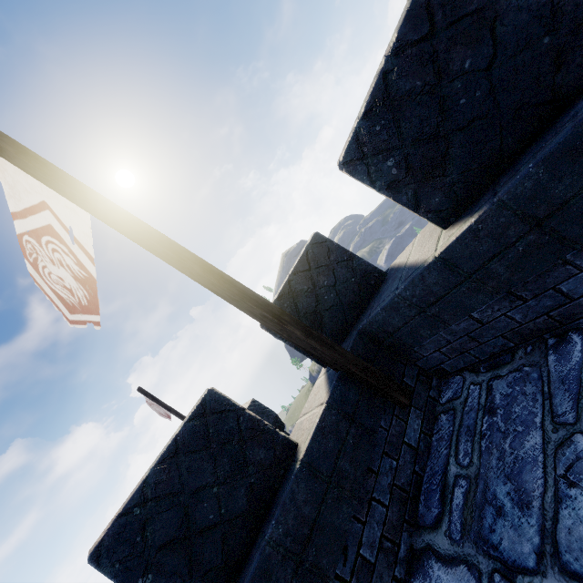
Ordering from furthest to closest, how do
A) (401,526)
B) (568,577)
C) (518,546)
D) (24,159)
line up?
(24,159) > (401,526) > (518,546) > (568,577)

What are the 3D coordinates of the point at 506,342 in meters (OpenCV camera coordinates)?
(1.73, 0.41, 2.34)

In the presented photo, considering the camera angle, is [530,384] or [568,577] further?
[530,384]

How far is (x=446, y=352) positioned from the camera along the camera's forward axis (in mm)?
2740

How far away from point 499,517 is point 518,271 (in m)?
1.51

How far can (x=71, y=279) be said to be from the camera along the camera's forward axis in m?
4.17

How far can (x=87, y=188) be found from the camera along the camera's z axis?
3076 millimetres

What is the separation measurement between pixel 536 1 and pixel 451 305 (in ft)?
5.78

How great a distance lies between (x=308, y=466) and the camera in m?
2.32

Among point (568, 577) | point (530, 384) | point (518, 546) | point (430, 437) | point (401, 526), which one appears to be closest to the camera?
point (568, 577)

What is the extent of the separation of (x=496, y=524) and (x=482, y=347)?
4.12ft

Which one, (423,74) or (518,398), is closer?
(423,74)

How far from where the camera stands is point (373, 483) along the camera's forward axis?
2385 millimetres

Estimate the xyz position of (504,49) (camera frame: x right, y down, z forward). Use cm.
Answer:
(106, -121, 146)

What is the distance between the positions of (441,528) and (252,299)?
231 cm

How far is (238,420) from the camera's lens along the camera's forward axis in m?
2.62

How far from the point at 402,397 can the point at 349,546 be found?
1229 mm

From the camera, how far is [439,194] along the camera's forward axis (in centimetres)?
207

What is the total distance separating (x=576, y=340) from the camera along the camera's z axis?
6.31 ft

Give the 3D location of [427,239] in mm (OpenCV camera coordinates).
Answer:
(1207, -464, 2584)

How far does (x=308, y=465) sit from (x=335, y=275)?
1.96 meters

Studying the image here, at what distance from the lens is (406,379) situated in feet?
9.77

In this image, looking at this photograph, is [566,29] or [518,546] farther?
[518,546]
